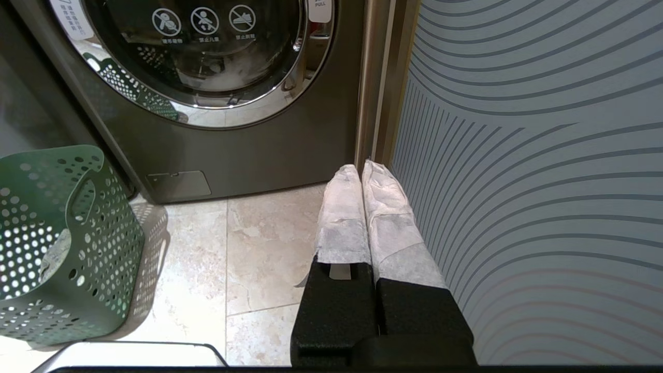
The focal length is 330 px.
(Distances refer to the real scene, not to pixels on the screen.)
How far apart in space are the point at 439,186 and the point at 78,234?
683 millimetres

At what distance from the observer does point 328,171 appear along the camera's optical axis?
3.571 ft

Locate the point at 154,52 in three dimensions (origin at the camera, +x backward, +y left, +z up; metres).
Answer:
(-0.721, 0.382, 0.288)

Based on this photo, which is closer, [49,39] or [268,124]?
[49,39]

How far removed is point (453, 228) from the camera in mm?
380

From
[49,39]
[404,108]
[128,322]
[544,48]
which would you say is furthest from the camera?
[128,322]

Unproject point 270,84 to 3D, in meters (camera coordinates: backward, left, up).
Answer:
(-0.814, 0.148, 0.246)

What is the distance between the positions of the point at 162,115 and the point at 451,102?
721 millimetres

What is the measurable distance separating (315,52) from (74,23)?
1.566 ft

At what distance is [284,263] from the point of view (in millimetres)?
955

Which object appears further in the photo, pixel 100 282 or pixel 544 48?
pixel 100 282

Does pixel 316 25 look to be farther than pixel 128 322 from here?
No

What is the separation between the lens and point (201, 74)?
0.778 m

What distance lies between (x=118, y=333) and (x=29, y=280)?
0.853 feet

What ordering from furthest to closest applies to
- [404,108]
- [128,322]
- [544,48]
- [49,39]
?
[128,322]
[49,39]
[404,108]
[544,48]

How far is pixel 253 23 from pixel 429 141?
0.504m

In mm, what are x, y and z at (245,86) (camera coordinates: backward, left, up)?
(-817, 207, 242)

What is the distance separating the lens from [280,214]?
1068 mm

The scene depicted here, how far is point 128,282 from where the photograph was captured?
0.862m

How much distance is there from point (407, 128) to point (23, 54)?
2.722 ft

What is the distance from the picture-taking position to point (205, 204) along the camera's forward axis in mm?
1089

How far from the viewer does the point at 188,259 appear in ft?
3.160

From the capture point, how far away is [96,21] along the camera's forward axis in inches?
25.51
